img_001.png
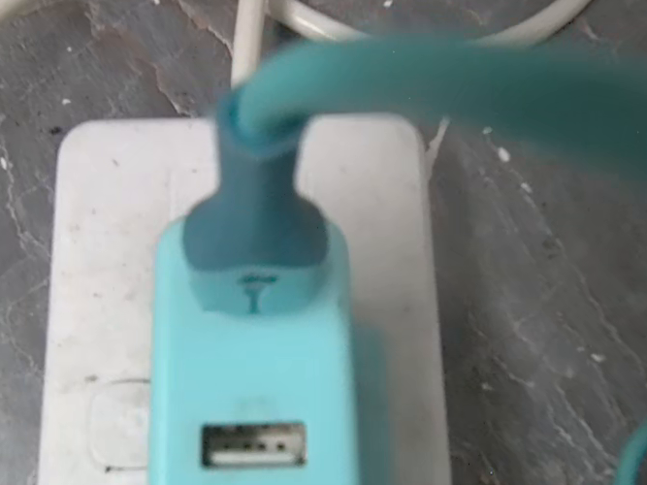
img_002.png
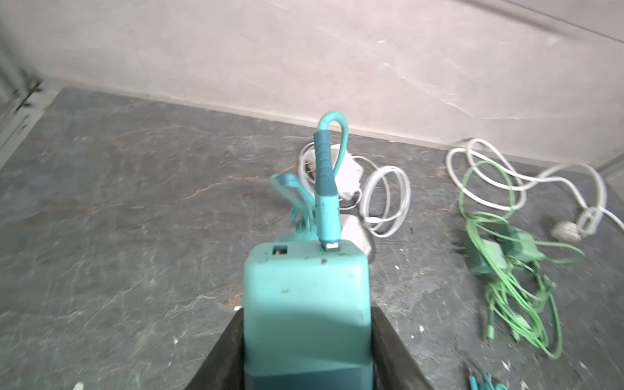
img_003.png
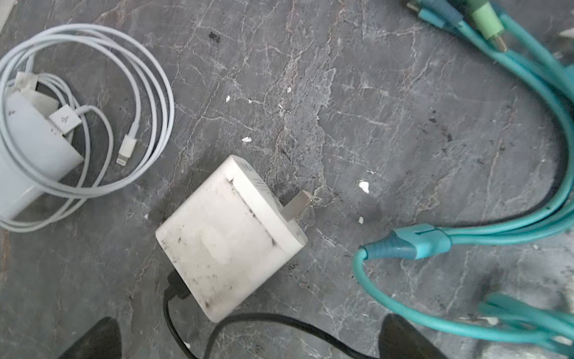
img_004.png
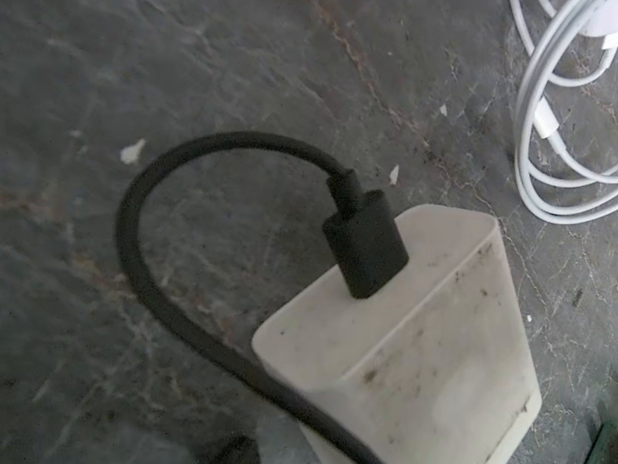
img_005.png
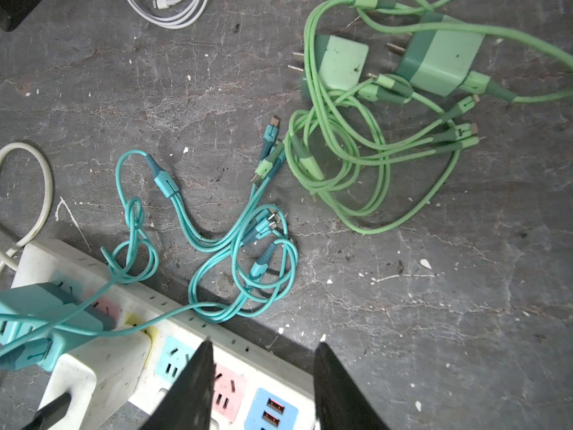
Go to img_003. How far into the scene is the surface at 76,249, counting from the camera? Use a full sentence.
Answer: The camera depth at the surface at 76,249 is 18.5 cm.
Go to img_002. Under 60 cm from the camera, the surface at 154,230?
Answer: Yes.
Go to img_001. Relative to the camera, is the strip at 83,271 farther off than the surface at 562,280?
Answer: No.
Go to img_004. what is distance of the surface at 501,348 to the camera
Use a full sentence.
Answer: By my estimate, the surface at 501,348 is 10.1 cm from the camera.
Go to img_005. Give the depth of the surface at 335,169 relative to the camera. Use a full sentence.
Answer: Looking through the camera, the surface at 335,169 is about 21.7 cm away.
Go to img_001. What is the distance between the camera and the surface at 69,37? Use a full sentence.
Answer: In camera coordinates, the surface at 69,37 has a depth of 17.7 cm.
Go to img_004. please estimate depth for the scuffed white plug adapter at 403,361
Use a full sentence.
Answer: The distance from the camera to the scuffed white plug adapter at 403,361 comes out to 8.4 cm.
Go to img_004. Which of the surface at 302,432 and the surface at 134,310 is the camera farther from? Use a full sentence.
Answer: Of the surface at 302,432 and the surface at 134,310, the more remote from the camera is the surface at 302,432.
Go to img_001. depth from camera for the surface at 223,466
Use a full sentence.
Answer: The surface at 223,466 is at a depth of 7.7 cm.
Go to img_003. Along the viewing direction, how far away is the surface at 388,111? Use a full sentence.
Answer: The z-distance from the camera to the surface at 388,111 is 15.8 cm.
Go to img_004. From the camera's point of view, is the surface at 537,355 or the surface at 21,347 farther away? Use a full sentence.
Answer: Out of the surface at 21,347 and the surface at 537,355, the one further from the camera is the surface at 537,355.
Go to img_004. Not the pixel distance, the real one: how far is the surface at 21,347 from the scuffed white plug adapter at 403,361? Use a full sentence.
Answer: A string stretched from the surface at 21,347 to the scuffed white plug adapter at 403,361 would measure 6.1 cm.
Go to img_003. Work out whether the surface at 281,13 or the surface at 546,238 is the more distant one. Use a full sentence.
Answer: In terms of distance to the camera, between the surface at 281,13 and the surface at 546,238 the larger belongs to the surface at 281,13.
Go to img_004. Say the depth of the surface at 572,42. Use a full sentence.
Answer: The distance between the lens and the surface at 572,42 is 14.7 cm.
